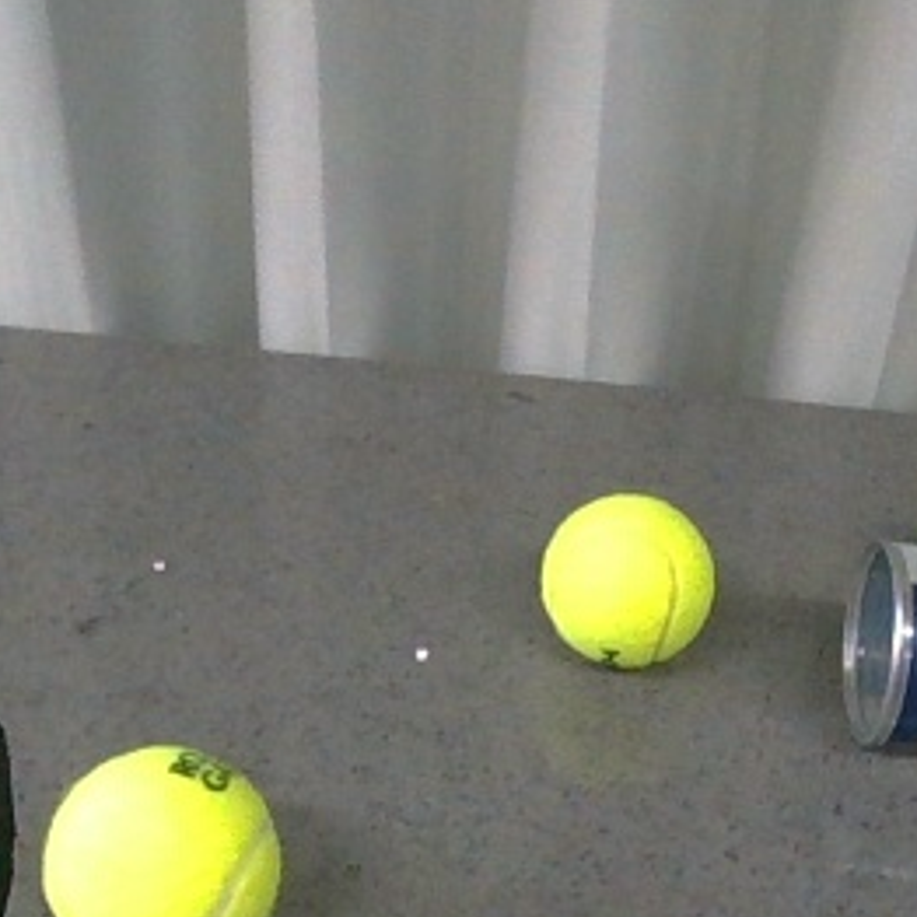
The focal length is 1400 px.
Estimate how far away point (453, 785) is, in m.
0.483
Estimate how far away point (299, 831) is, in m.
0.461
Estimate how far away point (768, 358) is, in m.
0.745
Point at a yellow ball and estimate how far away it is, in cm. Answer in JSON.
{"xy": [159, 862], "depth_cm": 37.5}
